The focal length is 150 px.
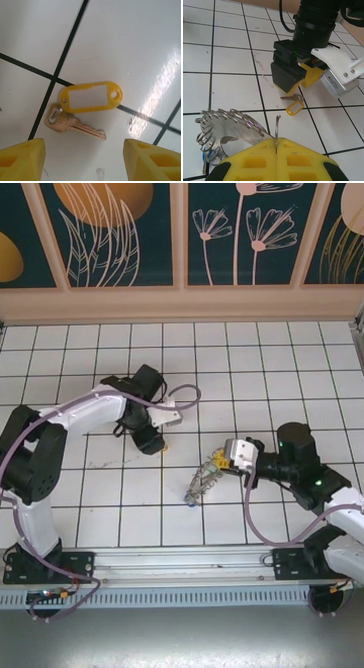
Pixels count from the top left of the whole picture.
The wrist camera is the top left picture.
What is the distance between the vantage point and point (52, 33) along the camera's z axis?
107 millimetres

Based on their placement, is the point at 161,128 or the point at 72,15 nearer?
the point at 72,15

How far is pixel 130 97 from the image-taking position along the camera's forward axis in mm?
121

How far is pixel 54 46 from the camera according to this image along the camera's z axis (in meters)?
0.109

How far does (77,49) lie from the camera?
4.34 inches

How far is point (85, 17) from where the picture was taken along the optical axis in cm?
10.6

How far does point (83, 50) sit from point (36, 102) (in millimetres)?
55

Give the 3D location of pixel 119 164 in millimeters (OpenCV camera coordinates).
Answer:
(26, 66, 134)

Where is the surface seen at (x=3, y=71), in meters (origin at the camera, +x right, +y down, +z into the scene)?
(-0.067, -0.015, 0.111)

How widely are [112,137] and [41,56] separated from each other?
0.287 feet

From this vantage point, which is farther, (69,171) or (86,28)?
(69,171)

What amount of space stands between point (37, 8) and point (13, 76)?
0.172 feet

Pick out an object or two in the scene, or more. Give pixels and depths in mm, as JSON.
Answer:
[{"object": "white tiled bench", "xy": [143, 37], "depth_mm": 111}, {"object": "brass key", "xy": [73, 127], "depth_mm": 123}, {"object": "yellow tag", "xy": [90, 97], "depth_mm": 118}]

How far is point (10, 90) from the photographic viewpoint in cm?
11.4

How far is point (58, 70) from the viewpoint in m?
0.113

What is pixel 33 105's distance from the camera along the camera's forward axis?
0.387 feet

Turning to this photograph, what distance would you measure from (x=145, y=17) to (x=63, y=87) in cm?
7.8
